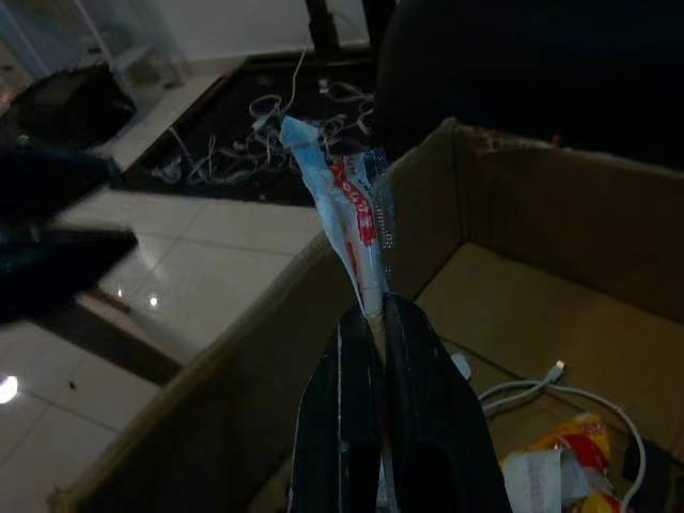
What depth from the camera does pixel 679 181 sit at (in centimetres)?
32.5

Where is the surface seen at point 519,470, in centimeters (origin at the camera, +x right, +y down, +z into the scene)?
(12.6, 15.6, 30.6)

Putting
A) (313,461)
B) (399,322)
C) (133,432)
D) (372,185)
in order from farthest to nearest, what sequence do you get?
(133,432) → (372,185) → (399,322) → (313,461)

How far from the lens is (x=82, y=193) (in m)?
0.13

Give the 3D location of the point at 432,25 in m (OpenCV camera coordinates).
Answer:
(0.087, -0.220, 0.418)

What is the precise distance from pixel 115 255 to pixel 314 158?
0.08 metres

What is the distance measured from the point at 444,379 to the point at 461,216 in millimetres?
454

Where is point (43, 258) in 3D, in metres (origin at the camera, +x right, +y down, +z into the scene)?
(-0.095, 0.002, 0.136)

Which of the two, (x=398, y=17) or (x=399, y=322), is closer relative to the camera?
(x=399, y=322)

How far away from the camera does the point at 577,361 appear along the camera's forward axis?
403 millimetres

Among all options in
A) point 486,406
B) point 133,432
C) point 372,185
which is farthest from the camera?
point 486,406

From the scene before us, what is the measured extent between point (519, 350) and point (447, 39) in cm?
31.1

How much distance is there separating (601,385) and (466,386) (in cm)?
38.3

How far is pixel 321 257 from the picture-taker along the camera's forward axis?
348 mm

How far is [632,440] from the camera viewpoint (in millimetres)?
336

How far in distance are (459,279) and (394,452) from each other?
45.0 cm

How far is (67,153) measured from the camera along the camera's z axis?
12.7 centimetres

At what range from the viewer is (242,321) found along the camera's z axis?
0.31 metres

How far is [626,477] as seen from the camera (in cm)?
32.1

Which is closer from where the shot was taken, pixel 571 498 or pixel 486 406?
pixel 571 498

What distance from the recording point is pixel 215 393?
1.005 feet

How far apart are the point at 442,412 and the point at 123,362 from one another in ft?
2.13

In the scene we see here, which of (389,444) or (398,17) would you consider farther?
(398,17)
